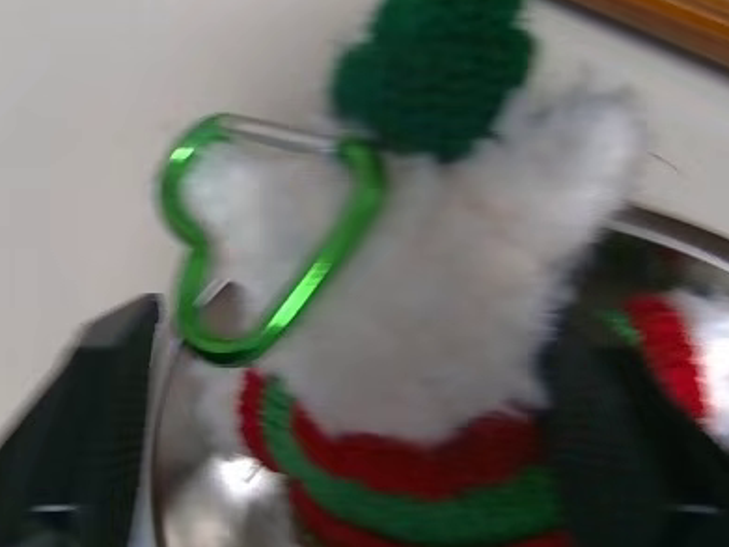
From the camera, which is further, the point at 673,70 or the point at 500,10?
the point at 673,70

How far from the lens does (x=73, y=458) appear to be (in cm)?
7.4

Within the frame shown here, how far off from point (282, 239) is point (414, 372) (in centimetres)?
2.7

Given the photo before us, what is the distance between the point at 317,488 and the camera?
12.9cm

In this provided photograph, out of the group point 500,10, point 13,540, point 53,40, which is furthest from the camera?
point 53,40

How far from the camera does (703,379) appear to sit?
0.121 m

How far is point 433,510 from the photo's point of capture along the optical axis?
123 mm

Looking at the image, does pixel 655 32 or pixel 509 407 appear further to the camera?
pixel 655 32

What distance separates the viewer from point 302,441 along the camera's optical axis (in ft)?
0.428

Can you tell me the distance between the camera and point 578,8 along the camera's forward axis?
0.647ft

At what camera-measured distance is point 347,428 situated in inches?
4.76

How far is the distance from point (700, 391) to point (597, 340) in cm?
3.6

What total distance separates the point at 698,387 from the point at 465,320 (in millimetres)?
41

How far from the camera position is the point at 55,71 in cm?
25.5

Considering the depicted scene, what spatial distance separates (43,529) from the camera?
6.7cm

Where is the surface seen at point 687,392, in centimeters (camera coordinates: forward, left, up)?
(11.7, -4.8, -1.8)

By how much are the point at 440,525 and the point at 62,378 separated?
0.228 ft

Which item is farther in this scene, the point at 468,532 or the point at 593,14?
the point at 593,14

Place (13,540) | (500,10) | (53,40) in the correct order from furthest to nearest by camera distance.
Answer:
(53,40) > (500,10) > (13,540)

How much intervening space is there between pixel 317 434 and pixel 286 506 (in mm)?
34

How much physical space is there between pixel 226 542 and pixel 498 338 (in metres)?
0.088

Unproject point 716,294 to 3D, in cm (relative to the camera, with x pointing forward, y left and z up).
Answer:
(13.1, -5.9, -0.3)

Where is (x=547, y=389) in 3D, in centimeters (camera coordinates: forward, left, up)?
(10.4, -2.5, -1.6)
